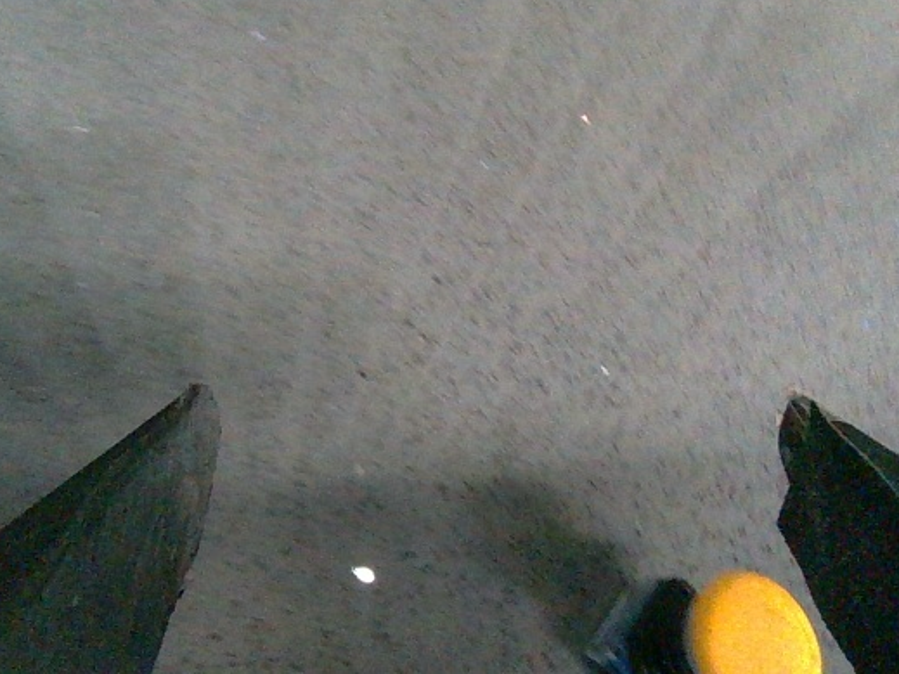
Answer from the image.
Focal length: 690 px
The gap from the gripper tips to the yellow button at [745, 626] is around 0.135 meters.
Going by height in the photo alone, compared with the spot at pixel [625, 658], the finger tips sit higher.
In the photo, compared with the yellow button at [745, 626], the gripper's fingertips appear higher.
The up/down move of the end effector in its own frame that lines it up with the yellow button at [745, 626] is 0.106 meters down.
